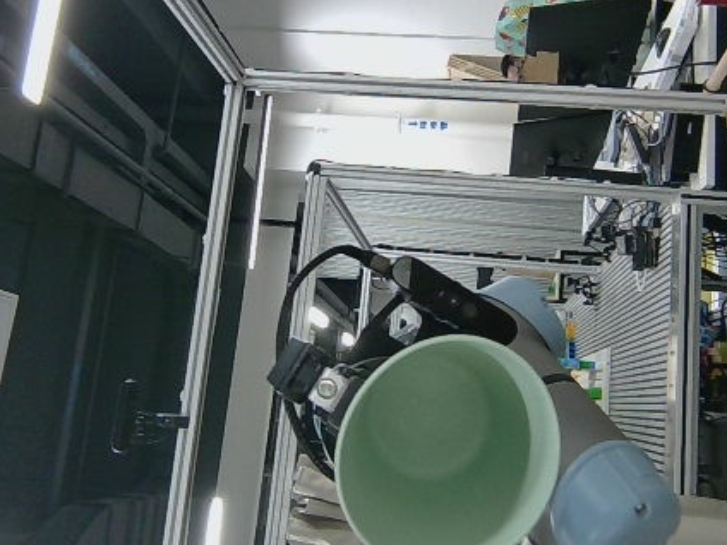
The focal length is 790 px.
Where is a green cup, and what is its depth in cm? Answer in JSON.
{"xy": [446, 453], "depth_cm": 37.3}
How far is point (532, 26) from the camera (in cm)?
226.8
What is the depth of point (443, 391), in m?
0.367
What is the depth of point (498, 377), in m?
0.350
